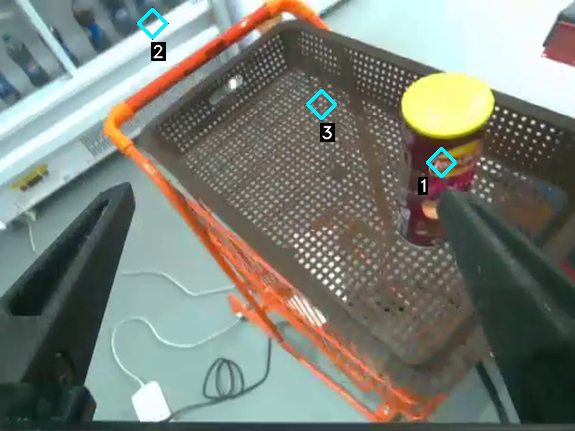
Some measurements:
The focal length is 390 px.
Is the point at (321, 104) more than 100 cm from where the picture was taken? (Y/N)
N
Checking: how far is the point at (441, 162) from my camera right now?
About 36.8 cm
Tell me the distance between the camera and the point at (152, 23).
About 145.9 cm
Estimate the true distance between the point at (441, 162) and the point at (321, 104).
About 32.9 cm
